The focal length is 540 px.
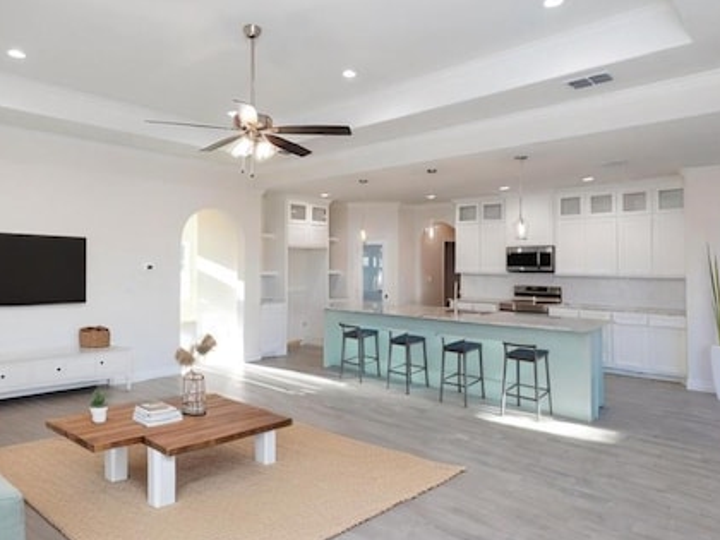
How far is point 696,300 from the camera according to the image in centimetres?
688

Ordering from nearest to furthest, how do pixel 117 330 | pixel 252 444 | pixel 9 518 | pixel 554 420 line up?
pixel 9 518
pixel 252 444
pixel 554 420
pixel 117 330

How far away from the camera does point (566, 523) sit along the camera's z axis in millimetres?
3351

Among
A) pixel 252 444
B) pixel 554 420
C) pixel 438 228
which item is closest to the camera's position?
pixel 252 444

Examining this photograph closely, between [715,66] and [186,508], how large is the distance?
4886 mm

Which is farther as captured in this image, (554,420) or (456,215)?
(456,215)

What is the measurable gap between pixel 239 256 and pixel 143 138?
8.80 ft

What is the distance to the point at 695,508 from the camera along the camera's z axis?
3.62 m

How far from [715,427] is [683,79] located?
3.23 metres

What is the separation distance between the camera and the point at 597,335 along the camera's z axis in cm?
599

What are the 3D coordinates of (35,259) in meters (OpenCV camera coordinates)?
(-3.66, -0.12, 5.88)

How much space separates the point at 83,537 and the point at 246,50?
3544 mm

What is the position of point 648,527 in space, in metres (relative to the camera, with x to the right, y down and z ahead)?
(1.68, 1.50, 3.34)

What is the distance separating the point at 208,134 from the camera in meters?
6.53

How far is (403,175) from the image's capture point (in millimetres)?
7184

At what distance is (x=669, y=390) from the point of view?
6863 millimetres

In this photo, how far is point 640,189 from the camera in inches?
307

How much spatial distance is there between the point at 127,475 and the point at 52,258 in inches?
132

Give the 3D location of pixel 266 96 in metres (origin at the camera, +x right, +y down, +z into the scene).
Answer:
(-0.95, -1.74, 5.33)

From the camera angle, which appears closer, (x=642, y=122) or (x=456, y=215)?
(x=642, y=122)

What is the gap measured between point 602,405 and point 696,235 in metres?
2.53

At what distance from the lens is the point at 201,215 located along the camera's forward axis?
8.84 metres
